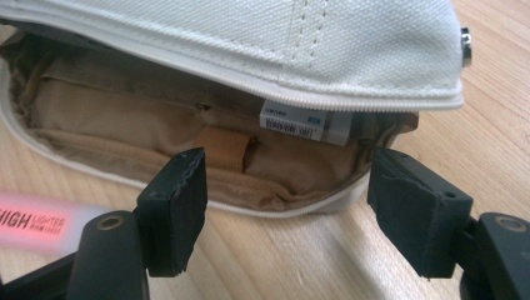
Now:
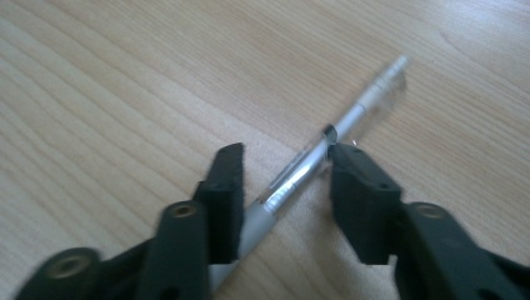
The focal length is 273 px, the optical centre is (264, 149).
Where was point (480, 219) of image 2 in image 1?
out of view
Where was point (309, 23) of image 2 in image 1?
out of view
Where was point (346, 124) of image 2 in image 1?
out of view
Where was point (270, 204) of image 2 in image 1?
out of view
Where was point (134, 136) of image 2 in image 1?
out of view
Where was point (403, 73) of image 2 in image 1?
out of view
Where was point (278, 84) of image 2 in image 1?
out of view
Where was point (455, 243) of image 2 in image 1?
on the gripper
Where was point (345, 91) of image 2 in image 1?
out of view
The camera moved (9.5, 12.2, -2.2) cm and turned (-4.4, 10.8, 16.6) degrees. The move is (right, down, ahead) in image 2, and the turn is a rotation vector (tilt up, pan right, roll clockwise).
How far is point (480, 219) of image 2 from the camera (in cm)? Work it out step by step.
In image 1: out of view, so can't triangulate
Estimated depth ≈ 10.7 cm
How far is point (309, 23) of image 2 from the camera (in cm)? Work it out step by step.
In image 1: out of view, so can't triangulate
Estimated depth ≈ 14.2 cm
